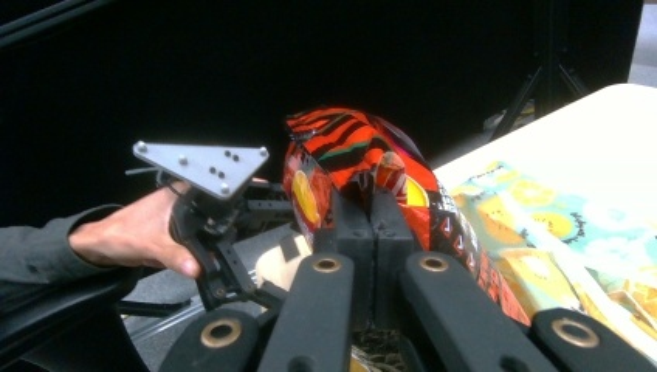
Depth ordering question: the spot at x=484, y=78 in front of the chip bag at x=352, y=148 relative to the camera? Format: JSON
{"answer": false}
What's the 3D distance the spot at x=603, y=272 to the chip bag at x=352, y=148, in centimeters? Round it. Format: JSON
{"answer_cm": 26}
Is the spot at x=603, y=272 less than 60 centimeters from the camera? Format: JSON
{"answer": true}
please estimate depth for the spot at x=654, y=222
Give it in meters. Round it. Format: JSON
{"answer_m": 0.28}
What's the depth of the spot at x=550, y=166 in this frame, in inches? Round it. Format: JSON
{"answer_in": 16}
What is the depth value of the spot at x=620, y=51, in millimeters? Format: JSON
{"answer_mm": 1047}
